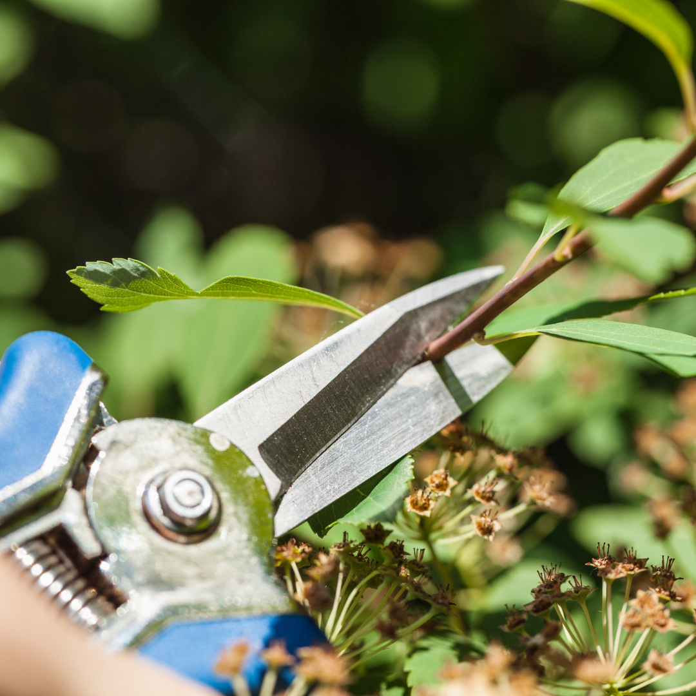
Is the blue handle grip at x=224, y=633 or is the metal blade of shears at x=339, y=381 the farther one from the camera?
metal blade of shears

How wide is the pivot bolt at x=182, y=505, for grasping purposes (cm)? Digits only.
1.2

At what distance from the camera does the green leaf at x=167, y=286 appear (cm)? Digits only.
16.6

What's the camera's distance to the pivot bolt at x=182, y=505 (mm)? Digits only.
151

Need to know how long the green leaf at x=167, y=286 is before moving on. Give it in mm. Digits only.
49

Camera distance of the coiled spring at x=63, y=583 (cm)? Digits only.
14.4

